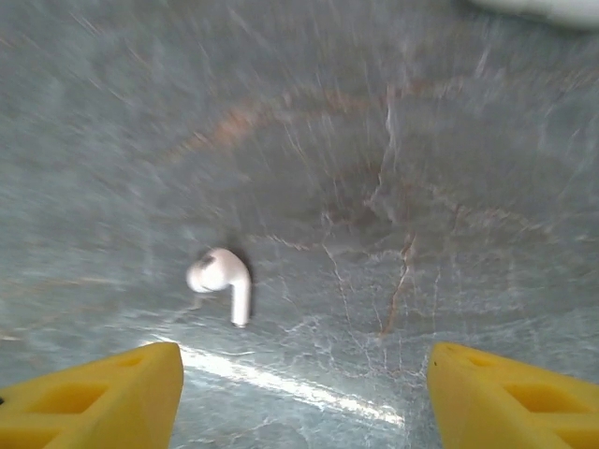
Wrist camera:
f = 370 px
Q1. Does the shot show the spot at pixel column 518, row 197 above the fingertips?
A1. Yes

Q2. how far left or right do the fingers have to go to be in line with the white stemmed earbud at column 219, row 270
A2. Left by 3.2cm

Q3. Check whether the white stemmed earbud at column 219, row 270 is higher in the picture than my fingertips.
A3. Yes

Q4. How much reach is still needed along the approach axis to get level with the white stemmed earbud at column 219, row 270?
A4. Approx. 4.9cm

